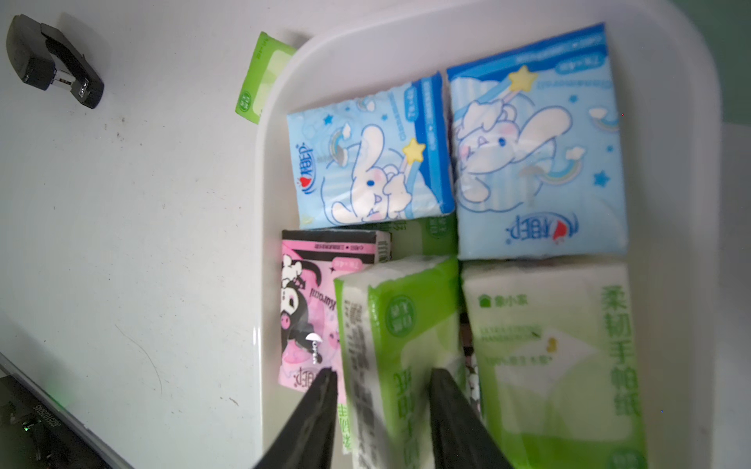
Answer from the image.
From the viewpoint of this photo, the green pack at pixel (406, 324) is 3 inches away.
